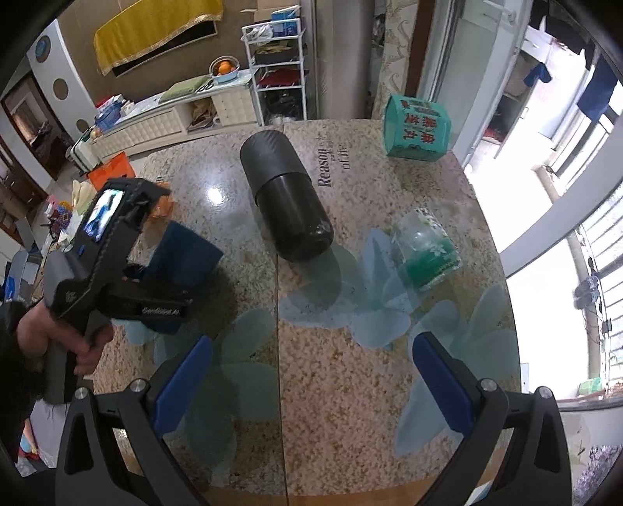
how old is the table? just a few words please can't tell from a photo
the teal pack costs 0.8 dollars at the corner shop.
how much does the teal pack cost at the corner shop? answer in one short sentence it costs 0.8 dollars.
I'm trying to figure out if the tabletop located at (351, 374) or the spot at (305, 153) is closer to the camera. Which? tabletop located at (351, 374)
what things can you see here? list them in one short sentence there's a speckled table with a black bottle-like cylinder, a teal pack, a clear and green container, a hand holding a gripper device, and a white shelf rack behind.
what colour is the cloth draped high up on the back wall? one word yellow
